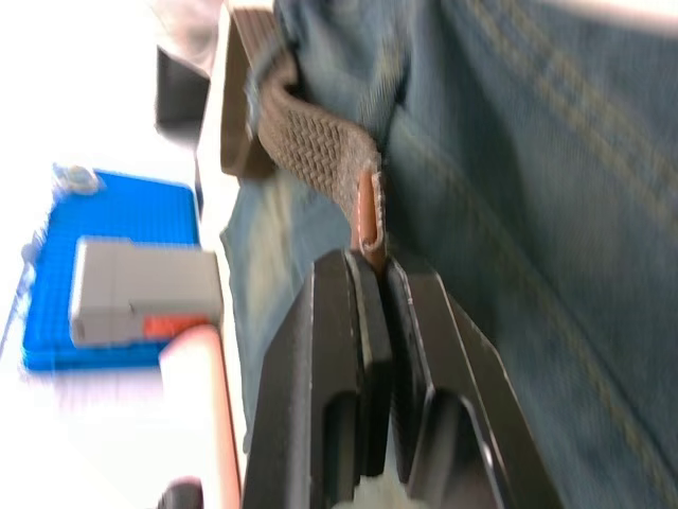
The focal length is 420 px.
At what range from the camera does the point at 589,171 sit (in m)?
0.094

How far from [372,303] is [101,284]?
1.656 feet

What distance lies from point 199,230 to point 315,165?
0.641 m

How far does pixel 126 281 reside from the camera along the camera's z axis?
19.66 inches

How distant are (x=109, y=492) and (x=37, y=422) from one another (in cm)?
12.7

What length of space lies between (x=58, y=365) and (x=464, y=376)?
614 millimetres

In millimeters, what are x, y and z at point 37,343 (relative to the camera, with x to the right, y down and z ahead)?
(-365, 108, 500)

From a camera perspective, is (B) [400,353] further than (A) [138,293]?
No

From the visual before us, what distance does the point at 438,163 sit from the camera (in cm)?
11.4

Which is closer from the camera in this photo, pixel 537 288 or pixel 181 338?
pixel 537 288

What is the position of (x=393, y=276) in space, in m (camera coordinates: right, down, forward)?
(0.010, 0.004, 0.074)

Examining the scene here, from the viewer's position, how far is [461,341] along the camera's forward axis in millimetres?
62

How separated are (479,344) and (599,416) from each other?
48 mm

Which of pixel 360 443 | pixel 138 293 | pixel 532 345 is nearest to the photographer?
pixel 360 443

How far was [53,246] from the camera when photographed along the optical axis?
1.941ft

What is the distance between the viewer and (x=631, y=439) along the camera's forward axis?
0.085 meters

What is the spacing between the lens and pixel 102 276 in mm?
493

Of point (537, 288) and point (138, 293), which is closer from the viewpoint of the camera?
point (537, 288)

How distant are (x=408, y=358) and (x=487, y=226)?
0.055 metres

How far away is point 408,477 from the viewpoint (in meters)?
0.065

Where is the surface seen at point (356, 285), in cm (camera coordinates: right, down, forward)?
(0.3, 0.5, 7.1)

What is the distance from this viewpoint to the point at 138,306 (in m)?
0.485

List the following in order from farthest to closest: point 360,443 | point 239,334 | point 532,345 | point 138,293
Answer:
1. point 138,293
2. point 239,334
3. point 532,345
4. point 360,443
